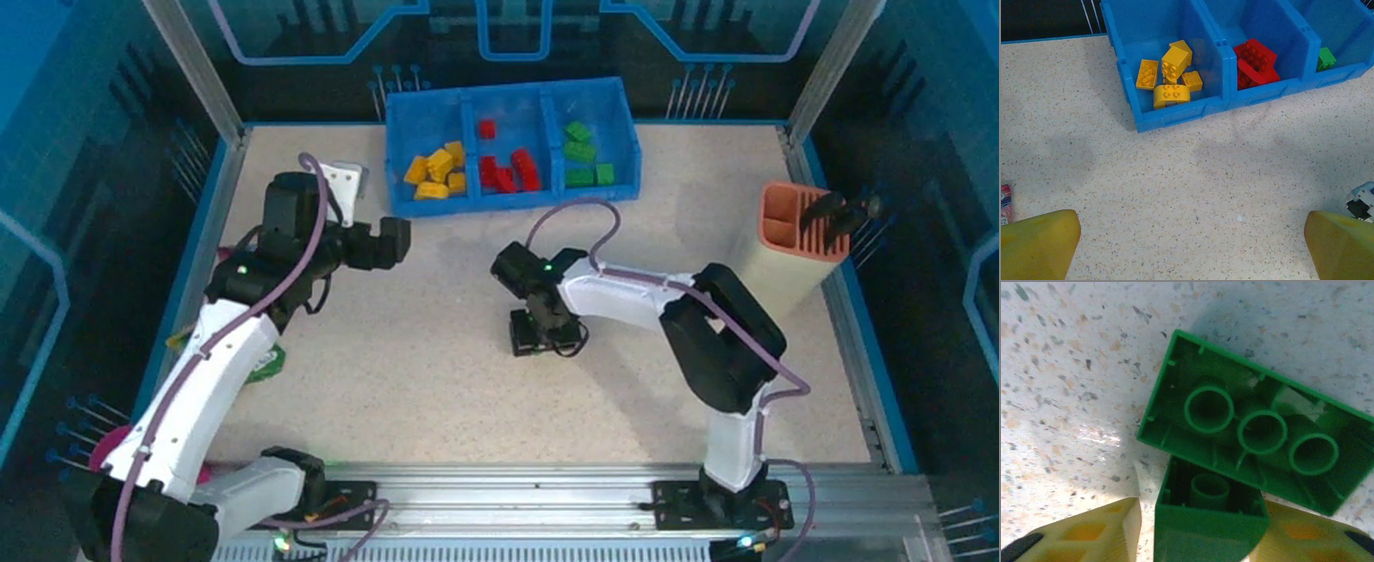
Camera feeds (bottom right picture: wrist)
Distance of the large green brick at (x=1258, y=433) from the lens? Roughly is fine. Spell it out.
Seven centimetres
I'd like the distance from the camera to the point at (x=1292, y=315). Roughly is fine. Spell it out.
Seven centimetres
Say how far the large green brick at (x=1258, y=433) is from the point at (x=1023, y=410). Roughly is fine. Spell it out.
Nine centimetres
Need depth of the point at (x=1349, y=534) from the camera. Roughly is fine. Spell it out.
Six centimetres
